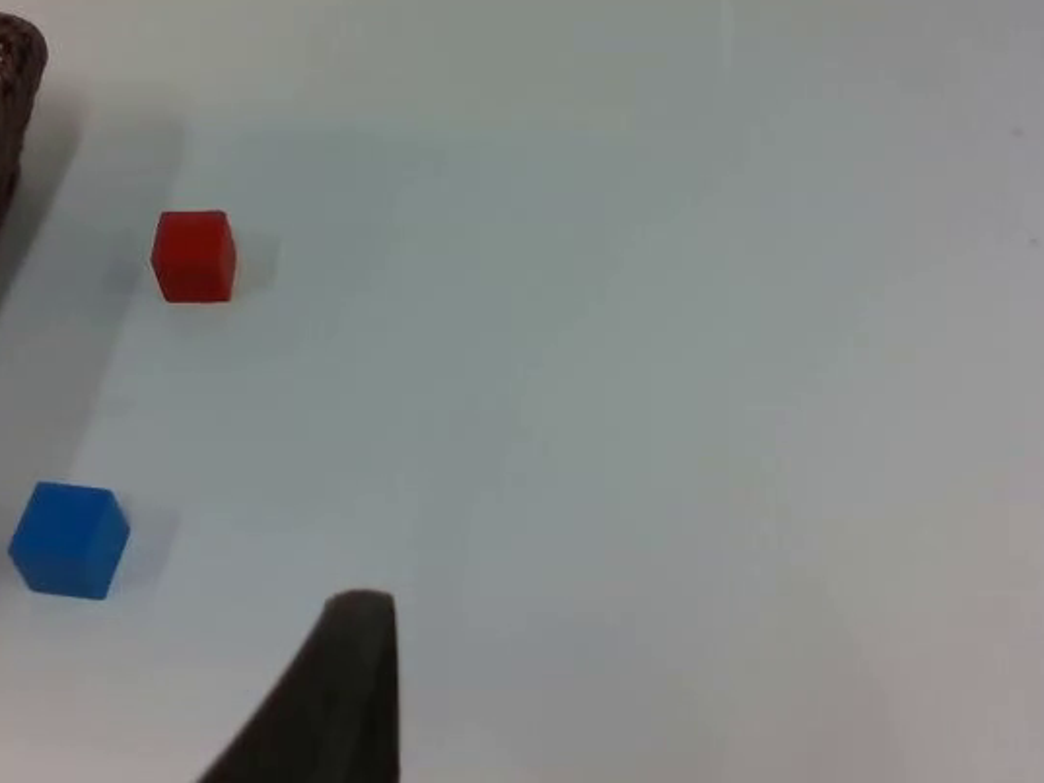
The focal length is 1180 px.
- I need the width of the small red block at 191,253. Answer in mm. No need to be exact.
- 36 millimetres.
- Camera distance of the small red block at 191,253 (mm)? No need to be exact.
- 503 millimetres.
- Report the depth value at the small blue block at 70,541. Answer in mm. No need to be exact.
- 414 millimetres.
